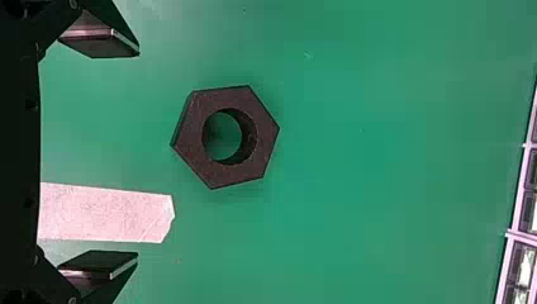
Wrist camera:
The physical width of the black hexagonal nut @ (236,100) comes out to 87 millimeters.
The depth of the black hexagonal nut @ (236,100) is 244 millimeters.
